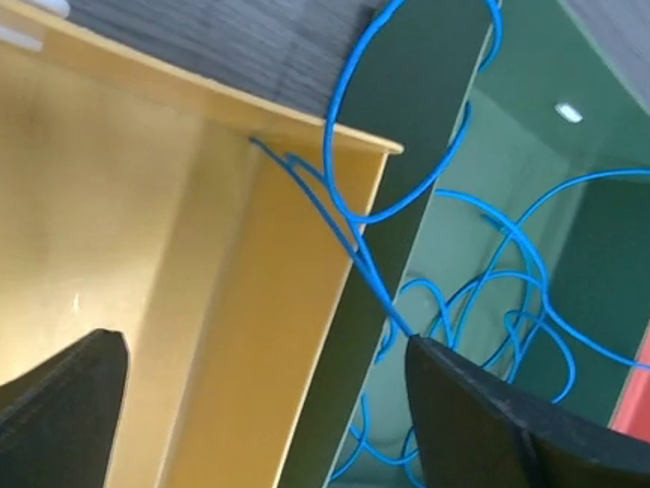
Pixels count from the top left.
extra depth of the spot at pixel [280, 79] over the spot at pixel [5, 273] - 4.7 cm
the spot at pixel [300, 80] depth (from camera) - 21.1 cm
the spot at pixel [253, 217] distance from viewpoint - 19.8 cm
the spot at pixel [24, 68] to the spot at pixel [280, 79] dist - 8.4 cm
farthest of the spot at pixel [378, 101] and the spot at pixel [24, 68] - the spot at pixel [378, 101]
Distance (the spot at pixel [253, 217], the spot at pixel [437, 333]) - 12.8 cm
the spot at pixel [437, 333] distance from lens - 28.6 cm
